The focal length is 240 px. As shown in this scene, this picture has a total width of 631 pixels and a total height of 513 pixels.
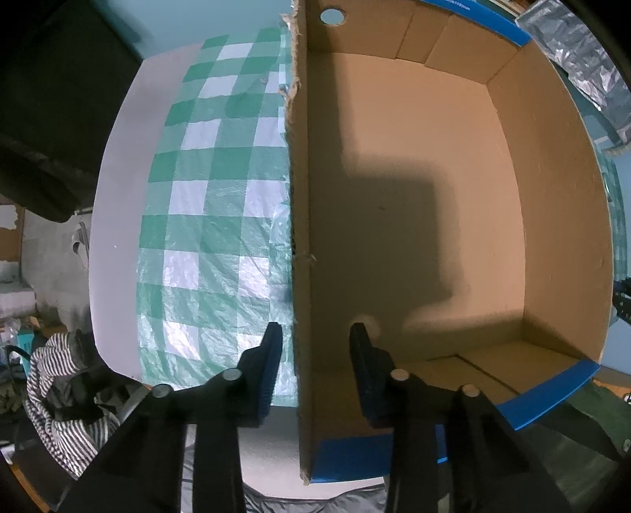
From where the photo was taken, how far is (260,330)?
0.174 m

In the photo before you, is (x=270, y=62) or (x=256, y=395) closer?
(x=256, y=395)

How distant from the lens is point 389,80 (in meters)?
0.173

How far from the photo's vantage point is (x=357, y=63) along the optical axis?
173 mm

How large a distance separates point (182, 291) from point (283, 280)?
8.4 centimetres

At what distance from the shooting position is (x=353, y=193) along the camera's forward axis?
0.172 metres

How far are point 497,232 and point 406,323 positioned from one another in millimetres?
123

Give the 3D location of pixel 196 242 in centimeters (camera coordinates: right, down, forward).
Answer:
(-9.2, -1.8, 17.4)

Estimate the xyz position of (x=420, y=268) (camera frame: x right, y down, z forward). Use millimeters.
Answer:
(82, 2, 173)

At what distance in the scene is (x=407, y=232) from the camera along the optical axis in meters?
0.173

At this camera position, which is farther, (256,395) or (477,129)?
(477,129)

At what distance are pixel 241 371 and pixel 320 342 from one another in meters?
0.094

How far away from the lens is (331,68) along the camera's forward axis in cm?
17.2

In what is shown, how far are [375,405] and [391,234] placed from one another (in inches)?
5.11

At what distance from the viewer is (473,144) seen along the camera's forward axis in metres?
0.174

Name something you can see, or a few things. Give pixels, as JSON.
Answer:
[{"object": "cardboard box", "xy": [552, 197]}]

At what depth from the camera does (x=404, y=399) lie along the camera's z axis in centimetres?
6.8

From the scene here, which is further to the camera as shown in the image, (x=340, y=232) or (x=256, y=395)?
(x=340, y=232)
